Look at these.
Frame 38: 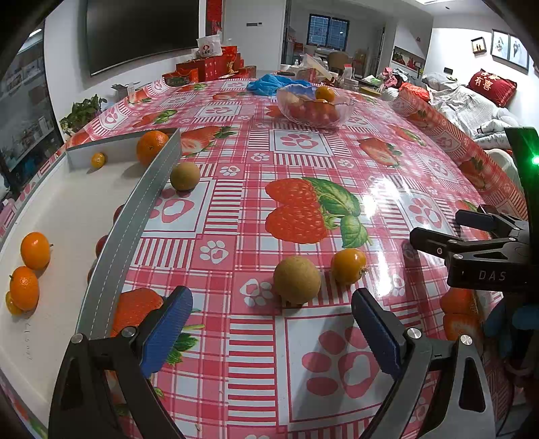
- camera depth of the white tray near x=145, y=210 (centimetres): 14.5
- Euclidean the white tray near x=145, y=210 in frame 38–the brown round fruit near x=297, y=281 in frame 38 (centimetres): 12.9
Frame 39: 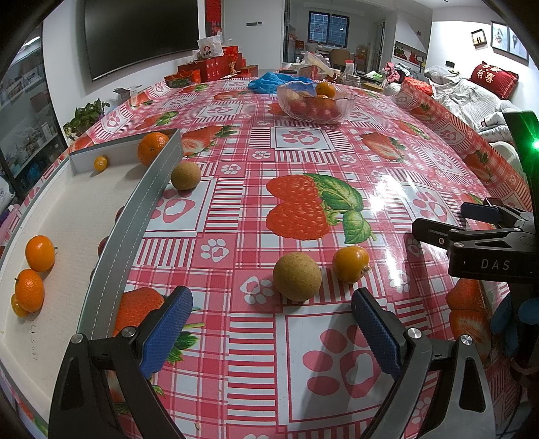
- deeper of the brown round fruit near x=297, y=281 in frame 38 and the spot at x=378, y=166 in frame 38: spot at x=378, y=166 in frame 38
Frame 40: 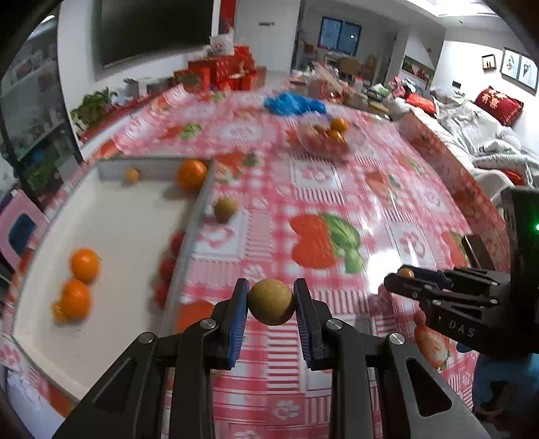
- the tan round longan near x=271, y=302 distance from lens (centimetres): 10.4
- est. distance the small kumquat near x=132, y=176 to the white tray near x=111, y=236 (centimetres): 9.8
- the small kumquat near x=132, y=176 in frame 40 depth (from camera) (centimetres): 24.1
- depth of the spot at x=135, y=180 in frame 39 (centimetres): 18.7
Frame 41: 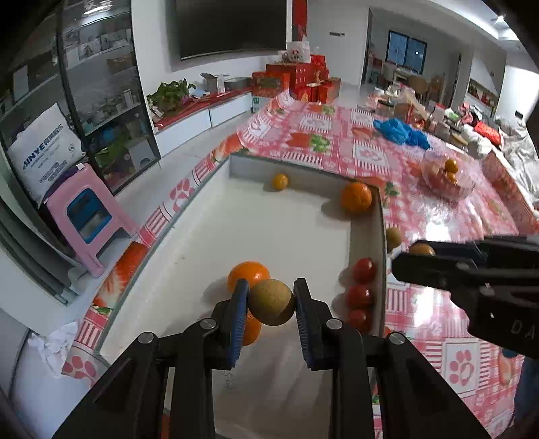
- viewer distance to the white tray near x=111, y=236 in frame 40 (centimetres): 19.3
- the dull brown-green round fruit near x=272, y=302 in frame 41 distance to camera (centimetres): 10.5
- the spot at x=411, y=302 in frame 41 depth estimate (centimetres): 17.7
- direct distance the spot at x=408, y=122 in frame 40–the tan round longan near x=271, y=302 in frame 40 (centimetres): 76.0
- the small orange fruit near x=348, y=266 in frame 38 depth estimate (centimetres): 11.6
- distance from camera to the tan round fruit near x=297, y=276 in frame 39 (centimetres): 10.4
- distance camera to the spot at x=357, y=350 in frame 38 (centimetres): 10.0
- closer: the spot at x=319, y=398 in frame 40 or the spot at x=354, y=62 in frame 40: spot at x=319, y=398 in frame 40
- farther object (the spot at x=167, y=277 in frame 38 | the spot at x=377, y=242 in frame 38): spot at x=377, y=242 in frame 38
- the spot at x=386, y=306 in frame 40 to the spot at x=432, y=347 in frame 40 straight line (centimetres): 7.3
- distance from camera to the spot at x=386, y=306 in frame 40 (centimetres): 18.2
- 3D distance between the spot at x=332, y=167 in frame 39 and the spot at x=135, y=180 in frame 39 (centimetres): 21.3
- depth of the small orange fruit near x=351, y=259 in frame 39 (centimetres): 11.3
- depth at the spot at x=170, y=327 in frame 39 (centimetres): 8.1
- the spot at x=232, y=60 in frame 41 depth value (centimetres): 165.6
